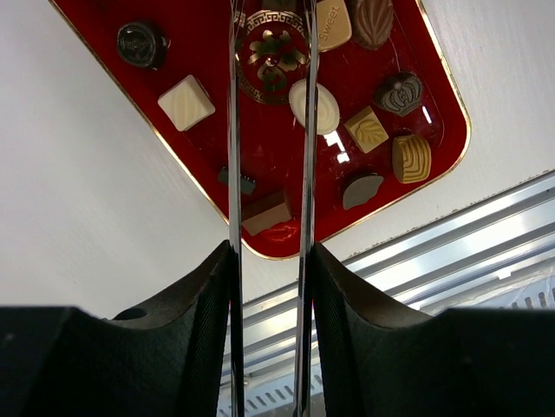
Between the point at (412, 314) and the point at (27, 241), the one closer to the camera is the point at (412, 314).
The camera is separated from the point at (75, 32) by 0.19 meters.
Looking through the camera, the point at (404, 98) is about 0.20 meters away.
As far as I can tell, the point at (297, 117) is 0.22 meters from the camera.
The distance separating the point at (519, 215) and the point at (297, 117) is roughly 0.19 meters.
The point at (505, 192) sits 0.25 meters from the camera.
The estimated distance from the point at (505, 192) to the point at (27, 241) is 0.37 meters.
The point at (519, 215) appears at a camera distance of 0.26 meters.
